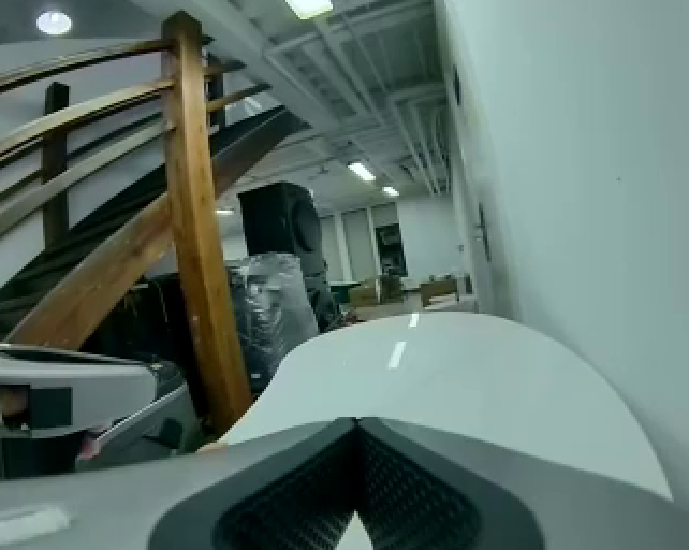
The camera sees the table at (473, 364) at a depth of 53.1 centimetres.
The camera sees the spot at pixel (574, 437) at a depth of 27.0 centimetres.
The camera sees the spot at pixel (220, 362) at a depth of 129.0 centimetres.
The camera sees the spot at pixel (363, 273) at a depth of 408.2 centimetres.
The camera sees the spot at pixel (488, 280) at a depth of 194.5 centimetres.
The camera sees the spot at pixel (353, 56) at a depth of 195.7 centimetres.
